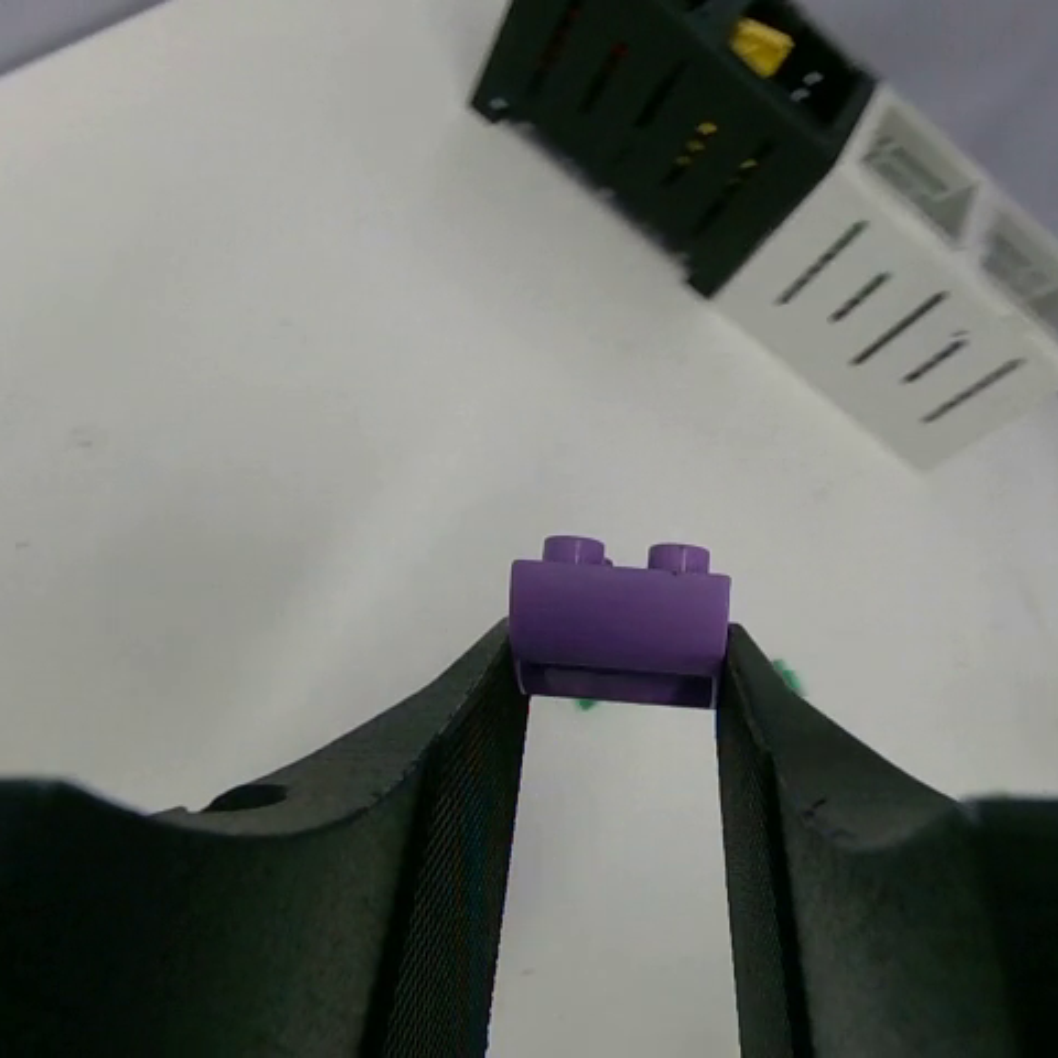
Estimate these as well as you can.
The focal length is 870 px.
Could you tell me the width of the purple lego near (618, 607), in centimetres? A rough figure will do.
3 centimetres

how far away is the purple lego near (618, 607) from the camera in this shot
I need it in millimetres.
125 millimetres

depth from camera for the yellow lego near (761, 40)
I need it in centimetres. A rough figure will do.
49 centimetres

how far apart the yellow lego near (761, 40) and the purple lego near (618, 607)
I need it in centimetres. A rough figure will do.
47 centimetres

